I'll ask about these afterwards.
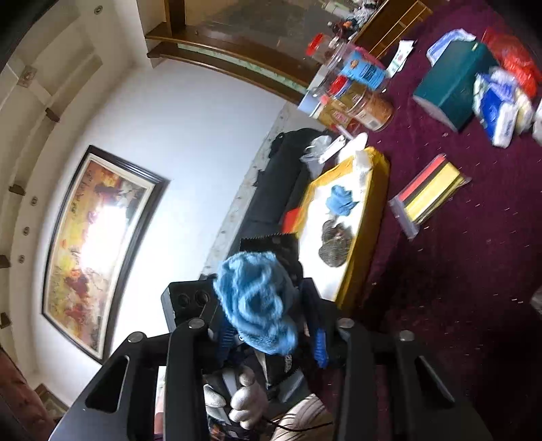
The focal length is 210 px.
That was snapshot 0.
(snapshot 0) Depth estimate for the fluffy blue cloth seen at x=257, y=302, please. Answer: 0.08 metres
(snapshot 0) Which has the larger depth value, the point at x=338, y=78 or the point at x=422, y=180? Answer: the point at x=338, y=78
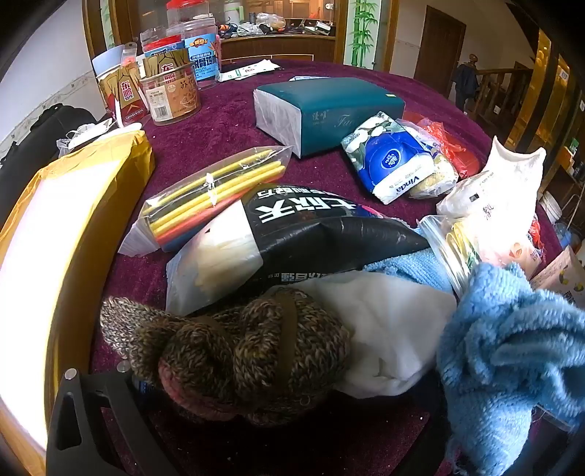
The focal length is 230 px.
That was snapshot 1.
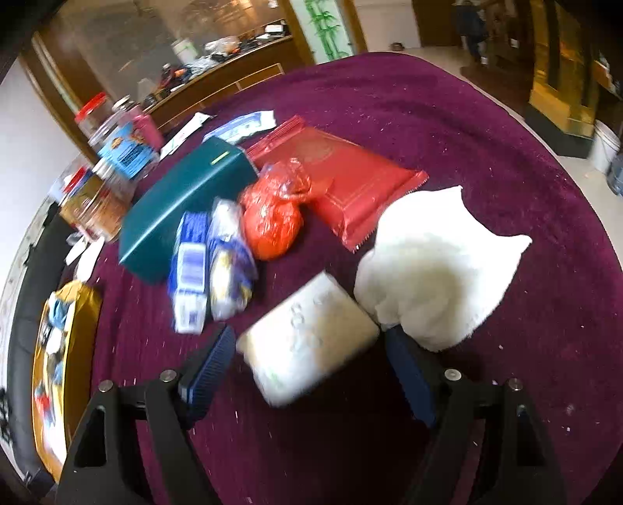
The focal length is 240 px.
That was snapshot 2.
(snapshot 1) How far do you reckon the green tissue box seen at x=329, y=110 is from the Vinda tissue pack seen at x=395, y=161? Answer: 0.07 metres
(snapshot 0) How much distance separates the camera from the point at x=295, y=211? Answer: 1.17 metres
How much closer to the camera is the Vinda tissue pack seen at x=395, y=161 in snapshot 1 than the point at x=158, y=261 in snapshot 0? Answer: 1.36 metres
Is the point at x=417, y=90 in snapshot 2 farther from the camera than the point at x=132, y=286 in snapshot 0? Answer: no
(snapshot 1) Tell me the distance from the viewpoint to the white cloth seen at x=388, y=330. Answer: 0.07 metres
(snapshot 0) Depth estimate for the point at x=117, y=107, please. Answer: 1.37 metres
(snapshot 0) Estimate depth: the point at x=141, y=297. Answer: 1.45 metres
